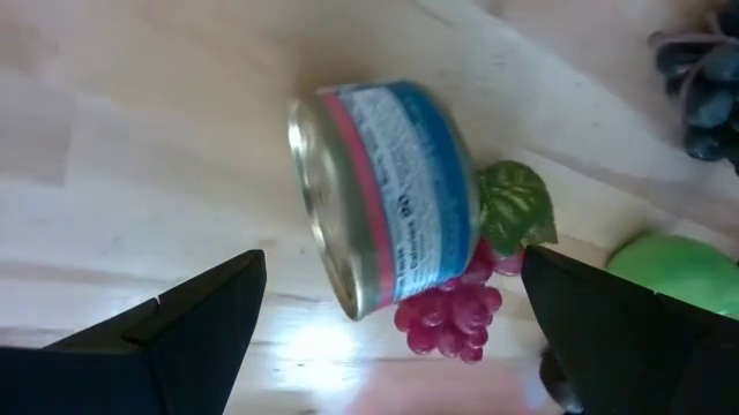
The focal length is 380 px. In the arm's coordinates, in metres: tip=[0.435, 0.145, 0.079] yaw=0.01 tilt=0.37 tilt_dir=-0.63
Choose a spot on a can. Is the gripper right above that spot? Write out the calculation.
Can: pixel (387, 197)
Going straight down, the gripper lands at: (401, 264)
Offset right in the image ≈ -0.003 m
Offset up in the image ≈ 0.020 m
Image right, in the arm's axes = (cos(yaw), sin(yaw)) = (cos(0.01), sin(0.01)) = (1.000, 0.010)
Image up, in the arm's axes = (-sin(yaw), cos(yaw)) = (-0.010, 1.000)
Move = offset right × image right + offset up × image up = -0.003 × (1.000, 0.010) + 0.020 × (-0.010, 1.000) = (-0.003, 0.020) m
Goal = tip + move = (0.435, 0.145) + (-0.003, 0.020) = (0.432, 0.165) m
Distance to move = √((-0.003)² + 0.020²) = 0.02022 m
Lined up (within 0.02 m)? 0.02022 ≥ 0.02, so no
